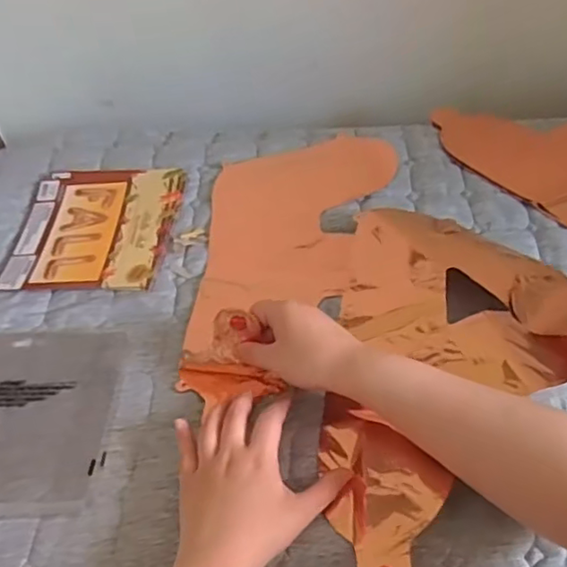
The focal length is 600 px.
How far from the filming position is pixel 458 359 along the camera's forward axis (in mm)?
499

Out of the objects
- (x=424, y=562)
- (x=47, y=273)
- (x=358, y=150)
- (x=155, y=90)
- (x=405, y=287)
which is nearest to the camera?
(x=424, y=562)

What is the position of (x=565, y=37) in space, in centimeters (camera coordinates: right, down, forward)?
(44.9, -38.0, 96.6)

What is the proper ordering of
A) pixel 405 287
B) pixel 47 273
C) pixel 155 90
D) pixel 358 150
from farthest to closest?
pixel 155 90 → pixel 358 150 → pixel 47 273 → pixel 405 287

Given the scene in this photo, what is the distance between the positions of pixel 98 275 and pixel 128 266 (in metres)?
0.032

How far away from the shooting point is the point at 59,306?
67.1 cm

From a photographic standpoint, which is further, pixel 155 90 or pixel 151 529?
pixel 155 90

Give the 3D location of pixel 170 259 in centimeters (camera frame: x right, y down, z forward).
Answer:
(-11.8, -2.0, 70.0)

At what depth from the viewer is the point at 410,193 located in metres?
0.737

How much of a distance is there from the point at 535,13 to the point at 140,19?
1.960ft

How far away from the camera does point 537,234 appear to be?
2.155 ft

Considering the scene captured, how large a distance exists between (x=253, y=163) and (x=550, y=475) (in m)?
0.549

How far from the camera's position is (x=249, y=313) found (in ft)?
1.812

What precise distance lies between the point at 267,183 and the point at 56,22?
0.427 meters

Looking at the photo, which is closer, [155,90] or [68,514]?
[68,514]

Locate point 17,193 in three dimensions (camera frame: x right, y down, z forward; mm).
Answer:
(-314, -99, 821)

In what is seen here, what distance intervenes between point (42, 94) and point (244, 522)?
31.52 inches

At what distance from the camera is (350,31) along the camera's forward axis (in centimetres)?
104.1

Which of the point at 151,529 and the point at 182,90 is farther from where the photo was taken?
the point at 182,90

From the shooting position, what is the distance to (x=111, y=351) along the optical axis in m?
0.621

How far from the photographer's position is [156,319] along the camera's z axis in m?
0.642

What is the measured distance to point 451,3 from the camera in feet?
3.394

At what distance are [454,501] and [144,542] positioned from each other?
0.244m
